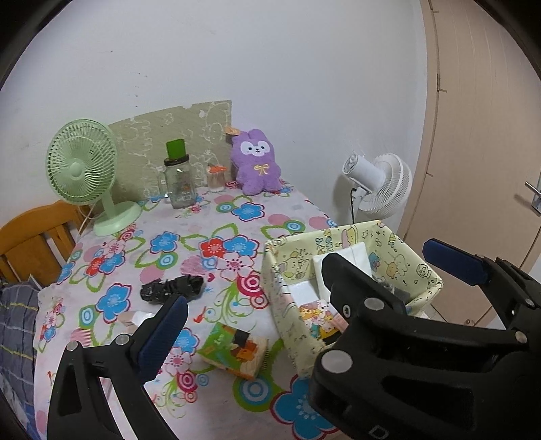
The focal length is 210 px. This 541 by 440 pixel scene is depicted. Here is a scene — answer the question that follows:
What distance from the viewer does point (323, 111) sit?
67.1 cm

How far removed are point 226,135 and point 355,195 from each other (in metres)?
0.52

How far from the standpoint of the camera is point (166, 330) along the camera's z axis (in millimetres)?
82

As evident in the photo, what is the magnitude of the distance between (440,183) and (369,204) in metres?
0.57

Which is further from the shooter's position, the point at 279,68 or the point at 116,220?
the point at 279,68

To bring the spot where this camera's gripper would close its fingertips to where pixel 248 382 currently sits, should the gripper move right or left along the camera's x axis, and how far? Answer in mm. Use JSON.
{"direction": "left", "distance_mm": 29}

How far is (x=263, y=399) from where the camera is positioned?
0.602 feet

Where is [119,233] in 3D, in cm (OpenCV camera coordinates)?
(-41.1, -0.9, 44.7)

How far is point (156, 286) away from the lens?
0.883ft

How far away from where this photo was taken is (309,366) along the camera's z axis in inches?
6.30

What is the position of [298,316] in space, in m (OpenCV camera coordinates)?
(0.023, 0.070, 0.173)

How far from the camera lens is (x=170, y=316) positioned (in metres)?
0.09

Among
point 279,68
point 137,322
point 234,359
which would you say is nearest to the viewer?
point 234,359

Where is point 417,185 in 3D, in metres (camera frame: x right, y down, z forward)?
(0.864, -0.304, 0.999)

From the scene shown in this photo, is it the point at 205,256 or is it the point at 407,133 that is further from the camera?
the point at 407,133

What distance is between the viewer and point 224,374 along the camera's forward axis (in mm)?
207

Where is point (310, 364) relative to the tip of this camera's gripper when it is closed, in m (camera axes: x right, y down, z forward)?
(0.033, 0.076, 0.024)

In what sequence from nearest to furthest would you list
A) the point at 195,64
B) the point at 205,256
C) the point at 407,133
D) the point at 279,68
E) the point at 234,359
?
the point at 234,359, the point at 205,256, the point at 195,64, the point at 279,68, the point at 407,133

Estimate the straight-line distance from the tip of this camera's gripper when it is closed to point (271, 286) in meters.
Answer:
0.11

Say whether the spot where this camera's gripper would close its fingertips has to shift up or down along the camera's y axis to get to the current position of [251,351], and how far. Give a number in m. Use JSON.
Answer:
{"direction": "down", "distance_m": 0.098}

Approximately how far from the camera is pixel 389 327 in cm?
5.2

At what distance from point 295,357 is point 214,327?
0.362ft

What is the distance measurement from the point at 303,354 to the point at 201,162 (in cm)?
63.7

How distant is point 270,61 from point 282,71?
5.4 centimetres

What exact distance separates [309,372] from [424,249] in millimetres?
155

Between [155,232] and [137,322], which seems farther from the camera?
[155,232]

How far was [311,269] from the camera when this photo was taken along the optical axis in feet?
0.99
